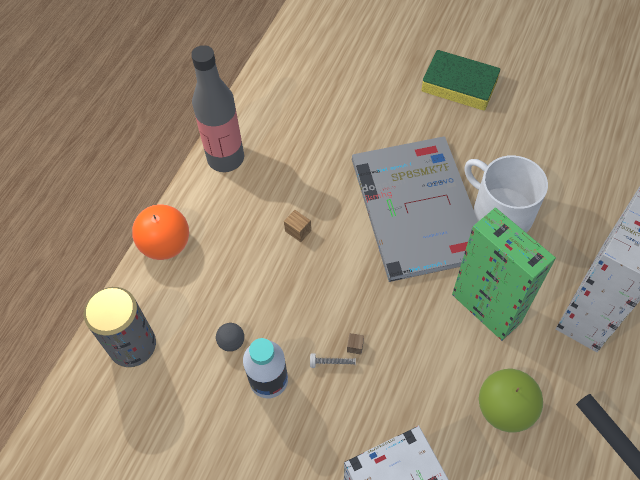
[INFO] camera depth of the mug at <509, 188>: 113.7 centimeters
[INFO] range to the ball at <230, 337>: 99.2 centimeters
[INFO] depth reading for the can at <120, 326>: 91.1 centimeters
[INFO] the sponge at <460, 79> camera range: 121.4 centimeters
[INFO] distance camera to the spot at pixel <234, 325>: 100.4 centimeters
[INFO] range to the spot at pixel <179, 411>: 98.1 centimeters
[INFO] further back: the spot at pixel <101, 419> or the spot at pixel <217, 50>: the spot at pixel <217, 50>
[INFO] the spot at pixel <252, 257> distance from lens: 109.4 centimeters
